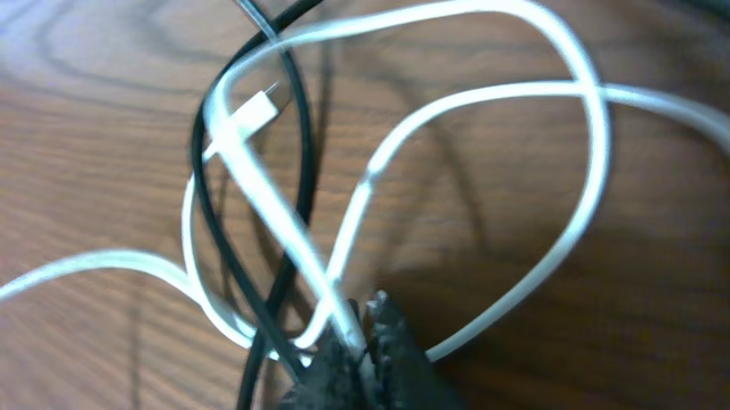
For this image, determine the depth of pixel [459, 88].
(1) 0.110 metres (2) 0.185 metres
1

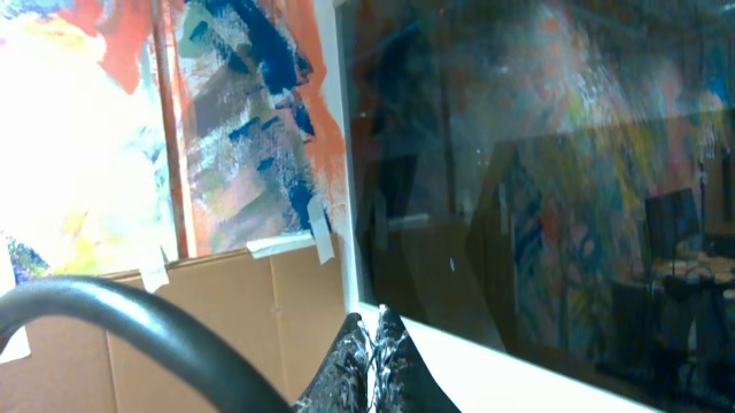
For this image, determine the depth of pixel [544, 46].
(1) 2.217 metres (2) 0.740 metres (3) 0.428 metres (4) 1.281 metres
2

